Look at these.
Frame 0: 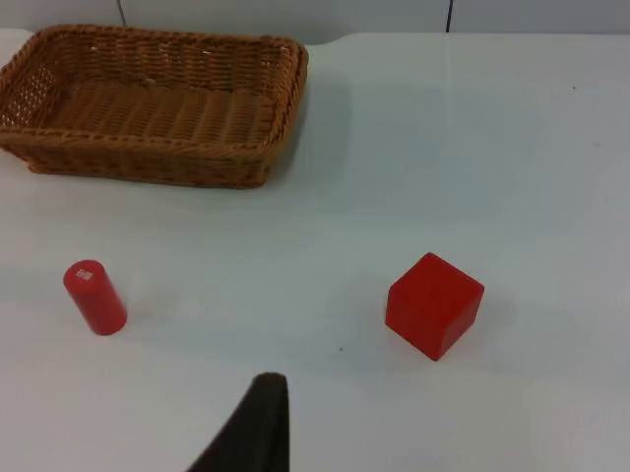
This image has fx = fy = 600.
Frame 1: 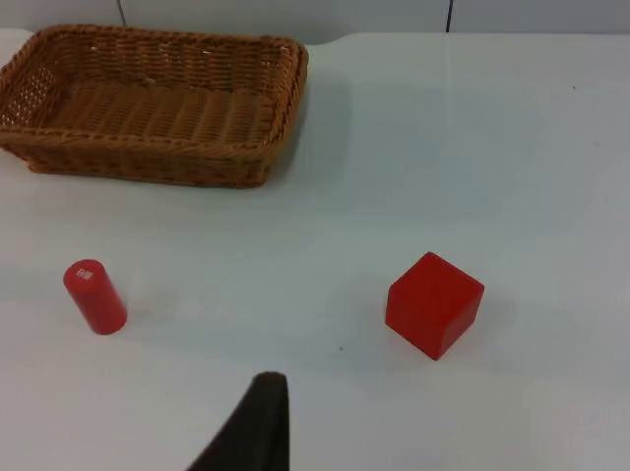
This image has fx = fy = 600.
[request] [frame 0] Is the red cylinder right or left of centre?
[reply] Left.
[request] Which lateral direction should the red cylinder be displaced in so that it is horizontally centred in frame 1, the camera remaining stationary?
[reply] Right.
